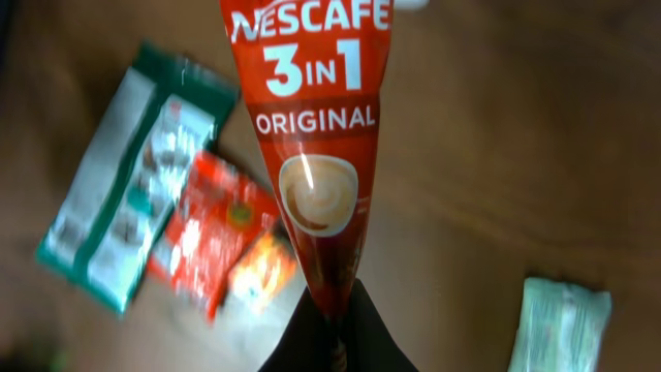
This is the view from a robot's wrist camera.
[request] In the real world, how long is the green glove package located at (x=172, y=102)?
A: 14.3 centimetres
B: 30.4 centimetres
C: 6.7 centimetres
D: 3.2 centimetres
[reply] B
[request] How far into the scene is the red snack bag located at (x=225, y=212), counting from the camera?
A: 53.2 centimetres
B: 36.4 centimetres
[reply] B
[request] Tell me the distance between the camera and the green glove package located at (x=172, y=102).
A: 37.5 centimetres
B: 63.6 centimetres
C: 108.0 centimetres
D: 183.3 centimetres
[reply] A
